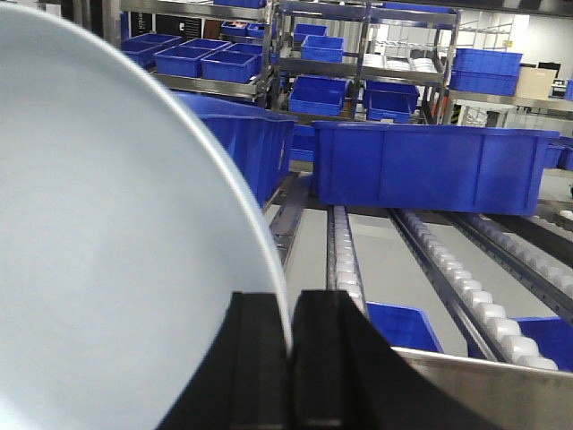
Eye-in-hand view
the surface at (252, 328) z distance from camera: 95 mm
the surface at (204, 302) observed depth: 142 mm
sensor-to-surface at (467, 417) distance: 69 mm
